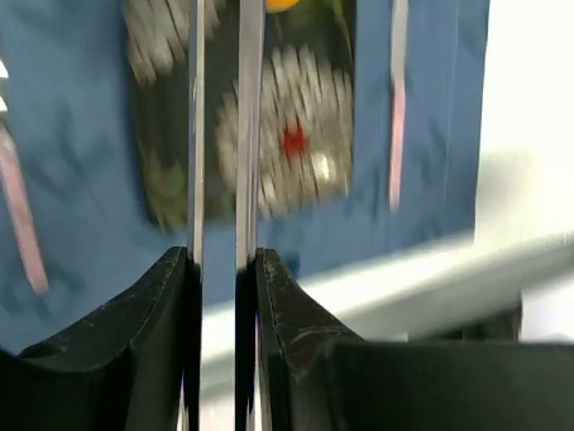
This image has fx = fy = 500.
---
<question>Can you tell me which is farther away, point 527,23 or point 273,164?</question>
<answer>point 527,23</answer>
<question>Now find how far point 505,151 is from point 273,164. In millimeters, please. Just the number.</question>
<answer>324</answer>
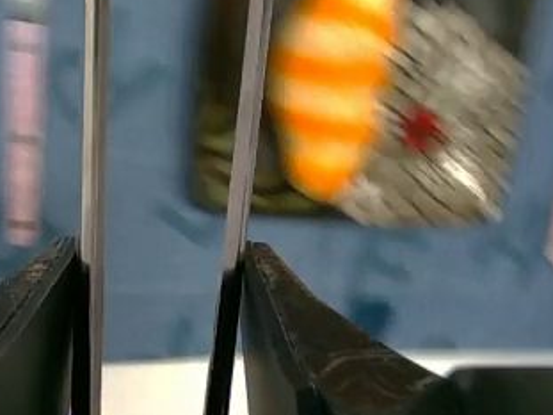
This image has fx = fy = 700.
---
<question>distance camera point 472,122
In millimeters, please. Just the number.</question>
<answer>424</answer>
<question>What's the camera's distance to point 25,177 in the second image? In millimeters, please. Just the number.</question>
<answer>349</answer>
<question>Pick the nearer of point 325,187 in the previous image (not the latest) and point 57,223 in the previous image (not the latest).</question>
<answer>point 57,223 in the previous image (not the latest)</answer>
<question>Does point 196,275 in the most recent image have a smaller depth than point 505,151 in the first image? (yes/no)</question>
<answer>Yes.</answer>
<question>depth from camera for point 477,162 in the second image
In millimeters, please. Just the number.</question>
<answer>430</answer>
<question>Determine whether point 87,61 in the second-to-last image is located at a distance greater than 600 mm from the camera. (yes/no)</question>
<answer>No.</answer>
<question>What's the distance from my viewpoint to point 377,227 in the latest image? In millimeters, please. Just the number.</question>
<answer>431</answer>
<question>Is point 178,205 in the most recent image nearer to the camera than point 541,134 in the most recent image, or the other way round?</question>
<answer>point 178,205 in the most recent image</answer>
